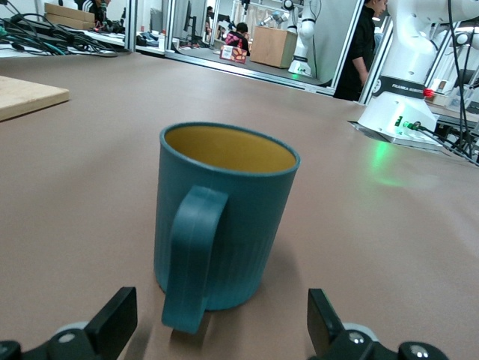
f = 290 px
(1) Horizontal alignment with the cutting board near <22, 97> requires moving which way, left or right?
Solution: Left.
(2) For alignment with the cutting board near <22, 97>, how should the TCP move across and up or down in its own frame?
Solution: Left: 0.305m, then up: 0.163m.
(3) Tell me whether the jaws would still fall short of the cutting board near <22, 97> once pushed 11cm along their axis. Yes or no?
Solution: Yes.
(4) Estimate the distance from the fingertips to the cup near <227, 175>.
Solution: 0.074m.
